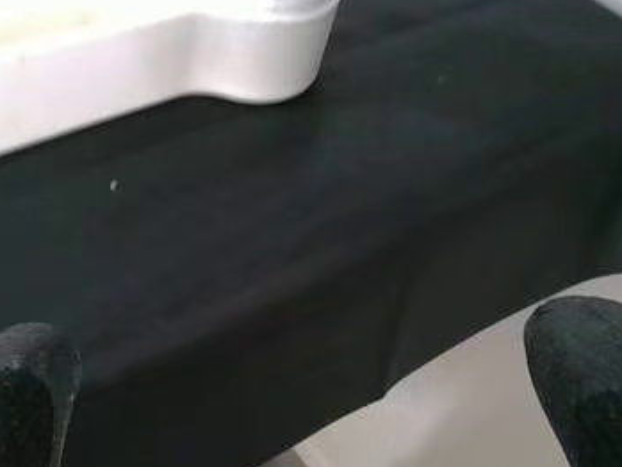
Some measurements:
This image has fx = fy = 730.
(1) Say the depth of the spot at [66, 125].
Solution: Approximately 0.286m.
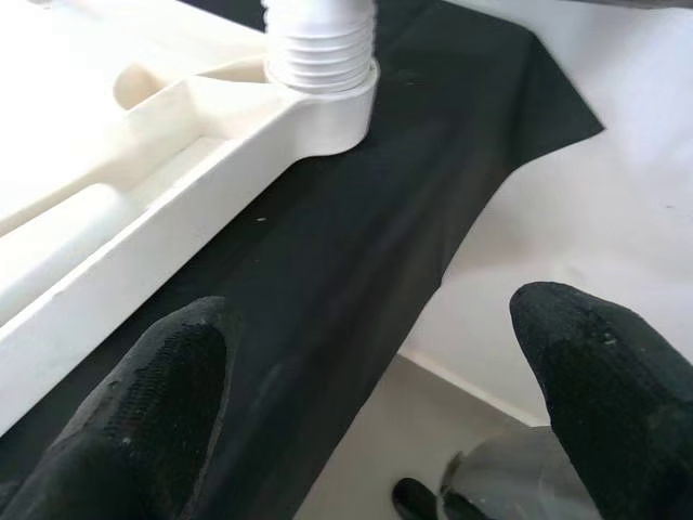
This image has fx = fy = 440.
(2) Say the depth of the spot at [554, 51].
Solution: Approximately 0.385m.
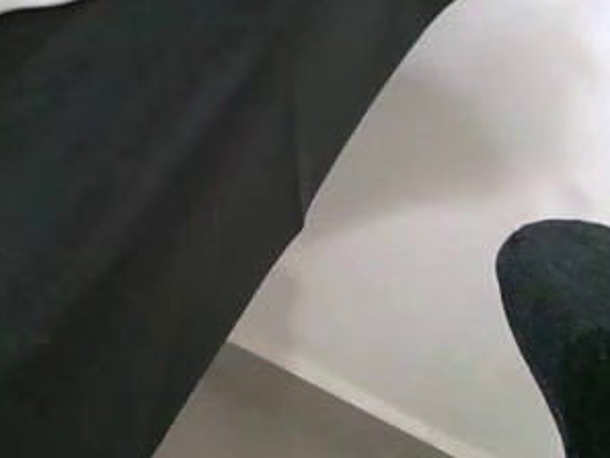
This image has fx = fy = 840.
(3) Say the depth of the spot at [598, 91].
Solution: Approximately 0.528m.
